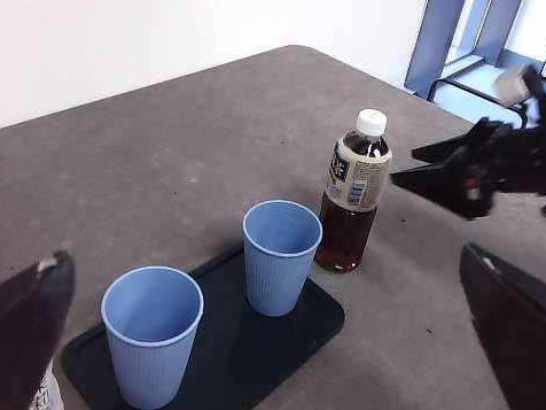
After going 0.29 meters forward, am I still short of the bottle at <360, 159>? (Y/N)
Y
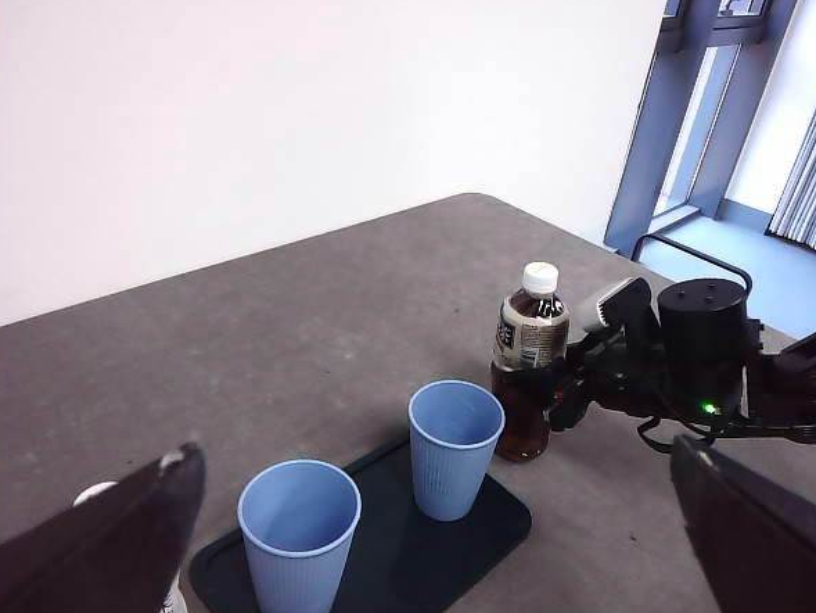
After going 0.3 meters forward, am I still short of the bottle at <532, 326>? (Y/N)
Y
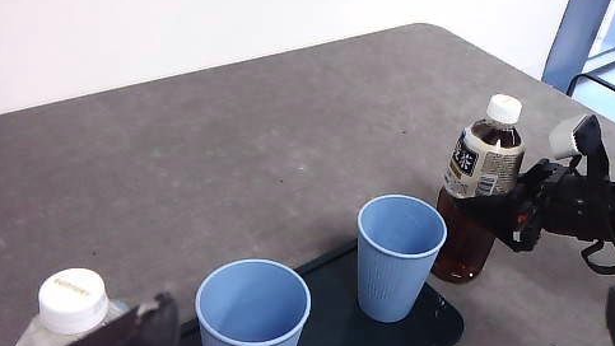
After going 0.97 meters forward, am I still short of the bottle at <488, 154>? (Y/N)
N
